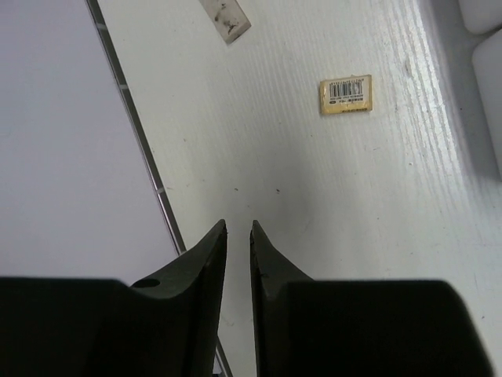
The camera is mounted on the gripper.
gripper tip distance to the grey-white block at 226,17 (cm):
15.4
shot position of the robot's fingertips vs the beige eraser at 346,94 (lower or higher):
lower
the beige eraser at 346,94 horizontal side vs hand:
right
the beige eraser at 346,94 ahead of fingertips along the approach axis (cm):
9.4
